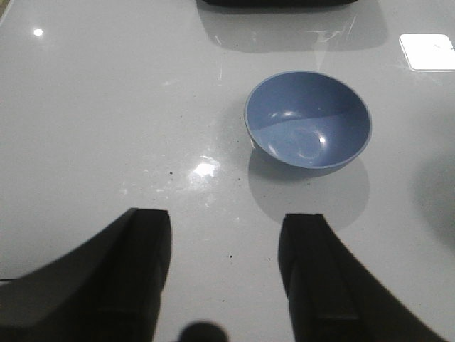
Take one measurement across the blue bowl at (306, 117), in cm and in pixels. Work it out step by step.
True size ≈ 13.4 cm
Opposite edges: (249, 96), (366, 144)
Apparent size = √((366 − 249)² + (144 − 96)²) = 126 px
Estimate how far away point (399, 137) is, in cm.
42.6
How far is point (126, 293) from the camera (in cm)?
8.1
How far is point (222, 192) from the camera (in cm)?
38.3
